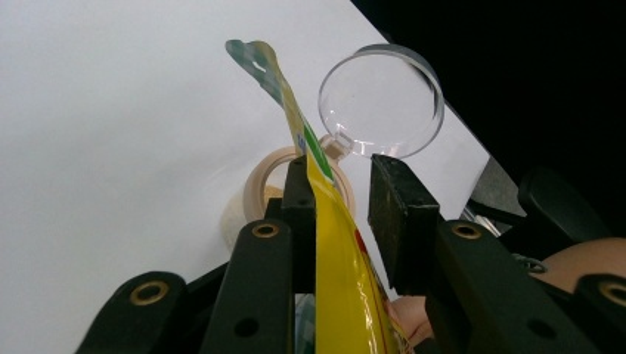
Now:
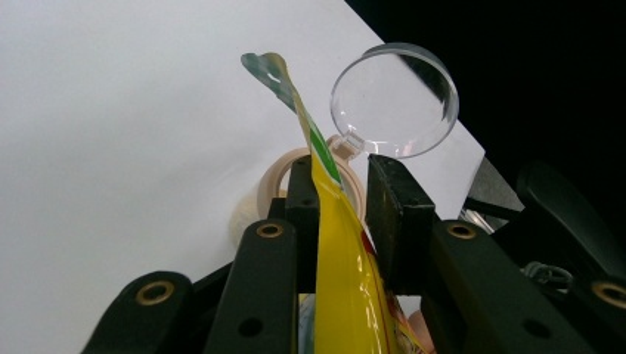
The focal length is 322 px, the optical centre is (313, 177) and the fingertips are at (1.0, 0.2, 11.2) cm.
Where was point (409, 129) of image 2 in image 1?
[398, 130]
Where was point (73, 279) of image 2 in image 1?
[69, 274]
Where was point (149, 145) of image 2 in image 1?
[146, 140]
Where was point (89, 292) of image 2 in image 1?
[84, 288]
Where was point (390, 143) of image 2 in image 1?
[377, 144]
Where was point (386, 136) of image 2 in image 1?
[373, 136]
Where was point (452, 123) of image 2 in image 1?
[439, 125]
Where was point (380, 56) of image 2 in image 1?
[367, 56]
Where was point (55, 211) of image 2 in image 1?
[53, 204]
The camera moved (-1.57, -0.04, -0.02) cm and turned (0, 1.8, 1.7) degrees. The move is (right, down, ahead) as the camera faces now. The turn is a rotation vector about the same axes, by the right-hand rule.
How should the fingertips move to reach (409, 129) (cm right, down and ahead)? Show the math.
Match in image 1: (398, 130)
Lens distortion: small
Without the rotation = (398, 130) rotated by (0, -1.8, -1.7) degrees = (386, 128)
Disparity in x = 386 - 409 = -23 px
Pixels from centre = 386 - 313 = 73 px
Depth = (focal length · move right - pixels from centre · move ahead) / disparity = (322 · (-1.57) - 73 · (-0.02)) / (-23) = (-505.54 - (-1.46)) / (-23) = -504.08 / (-23) = 21.9 cm
Right of the camera = (x - centre x) · depth / focal length = (409 - 313) · 21.9 / 322 = 6.5 cm
Down from the camera = (y - centre y) · depth / focal length = (129 - 177) · 21.9 / 322 = -3.3 cm
From the fingertips = (right, down, depth) - fingertips = (6.5, -3.3, 21.9) - (1.0, 0.2, 11.2) = (5.5, -3.5, 10.7) cm
Would the fingertips close on that exact spot? no
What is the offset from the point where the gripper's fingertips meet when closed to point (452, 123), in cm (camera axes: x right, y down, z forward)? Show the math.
Match in image 1: (439, 125)
Lens distortion: small
Without the rotation = (439, 125) rotated by (0, -1.8, -1.7) degrees = (426, 122)
Disparity in x = 426 - 452 = -26 px
Pixels from centre = 426 - 313 = 113 px
Depth = (focal length · move right - pixels from centre · move ahead) / disparity = (322 · (-1.57) - 113 · (-0.02)) / (-26) = (-505.54 - (-2.26)) / (-26) = -503.28 / (-26) = 19.4 cm
Right of the camera = (x - centre x) · depth / focal length = (452 - 313) · 19.4 / 322 = 8.4 cm
Down from the camera = (y - centre y) · depth / focal length = (123 - 177) · 19.4 / 322 = -3.3 cm
From the fingertips = (right, down, depth) - fingertips = (8.4, -3.3, 19.4) - (1.0, 0.2, 11.2) = (7.4, -3.5, 8.2) cm
Would the fingertips close on that exact spot? no
